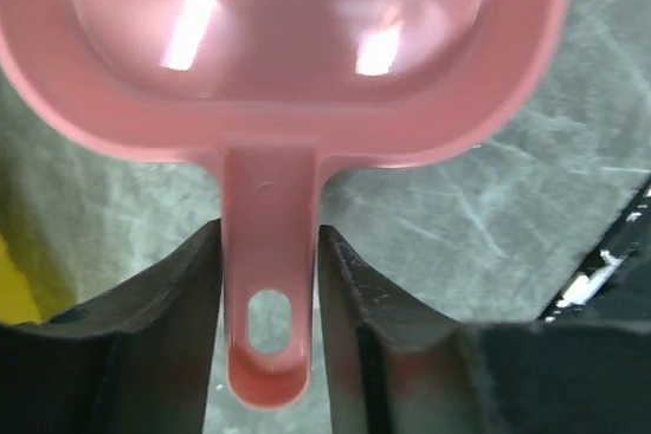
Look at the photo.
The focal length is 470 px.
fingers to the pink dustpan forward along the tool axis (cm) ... 4
